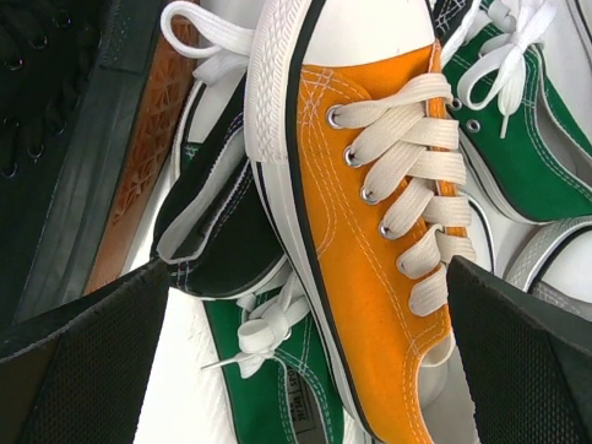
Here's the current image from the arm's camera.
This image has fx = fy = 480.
Prompt: From the camera's view, which side of the orange shoe located at (352,139) should you push, left or right, to slide it away from the larger all-black shoe located at (3,43)?
Response: Left.

Prompt: A tool is carried from the orange shoe located at (352,139) straight over to the green shoe located at (537,166). Does it head right or left in the picture?
Response: Right.

Prompt: Were the larger all-black shoe located at (3,43) dragged directly away from the gripper, would it drift right or left in this view?
Response: Left.

Prompt: Trimming the image from the bottom edge upward, which of the larger all-black shoe located at (3,43) or the orange shoe located at (352,139) stays visible longer?
Response: The larger all-black shoe.

Prompt: Splitting the photo down the middle, which half would be wrong to throw away if the green shoe located at (537,166) is needed, left or right?
Response: Right.

